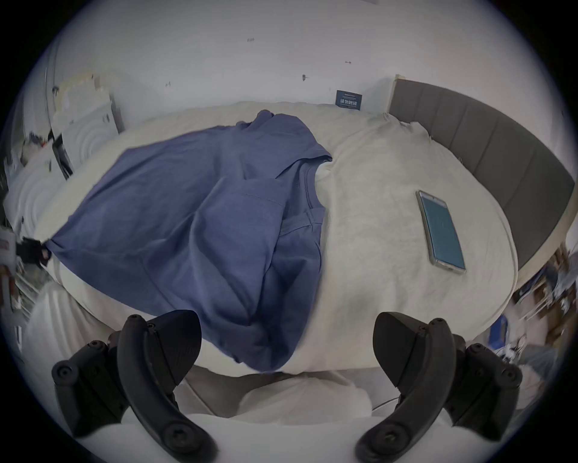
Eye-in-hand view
- distance camera to the spot at (412, 162): 34 centimeters.
- distance camera to the spot at (176, 283): 14 centimeters.
- distance camera to the spot at (396, 160): 34 centimeters.
- distance camera to the spot at (160, 250): 16 centimeters.
